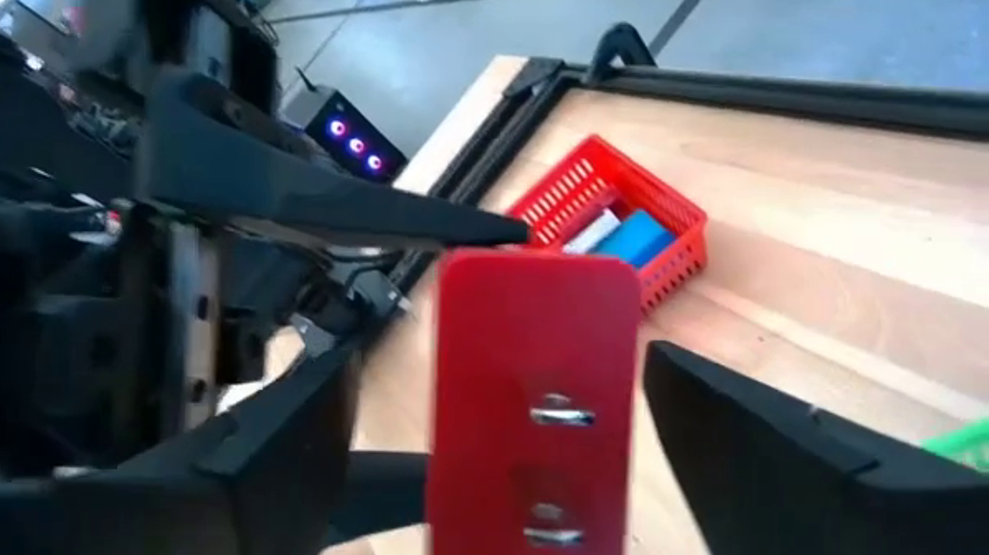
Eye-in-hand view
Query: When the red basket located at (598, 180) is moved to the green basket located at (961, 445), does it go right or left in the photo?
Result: right
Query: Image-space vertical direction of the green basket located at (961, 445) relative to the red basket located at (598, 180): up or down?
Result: down
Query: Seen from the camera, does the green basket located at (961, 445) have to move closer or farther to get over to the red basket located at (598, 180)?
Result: farther
